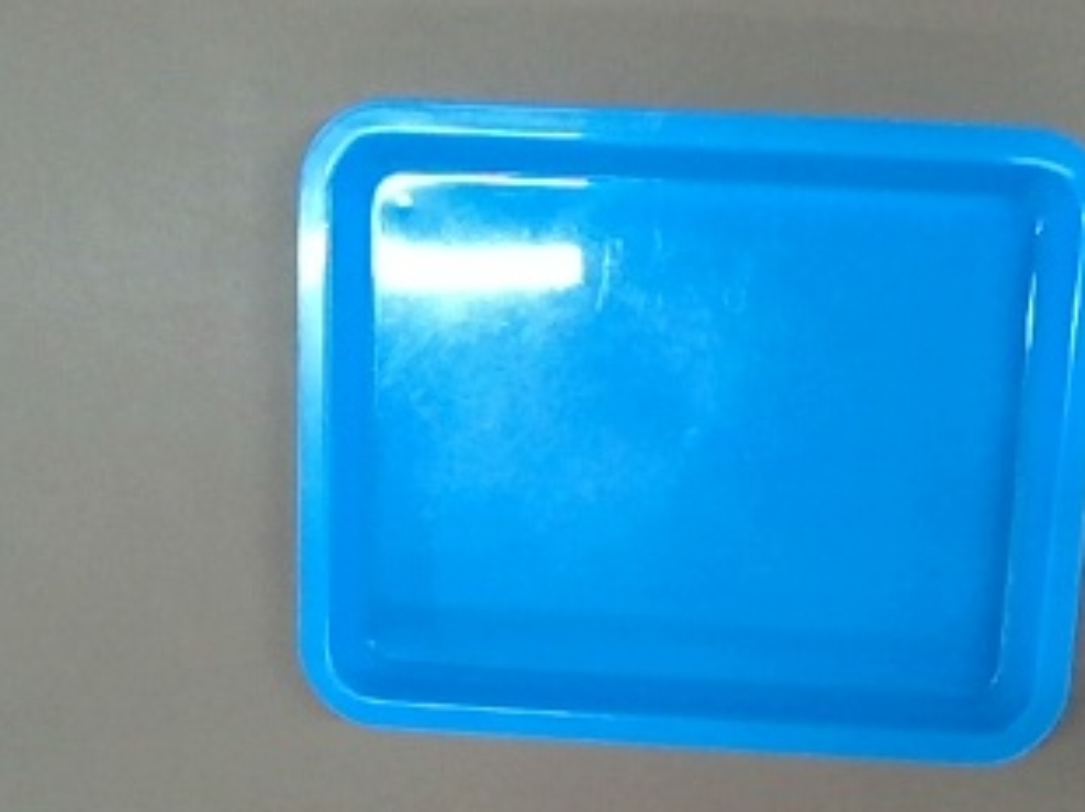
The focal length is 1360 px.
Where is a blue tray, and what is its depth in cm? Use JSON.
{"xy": [701, 411], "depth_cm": 59.0}
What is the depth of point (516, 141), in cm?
54.8
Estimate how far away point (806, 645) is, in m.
0.608
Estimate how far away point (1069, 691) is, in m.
0.609
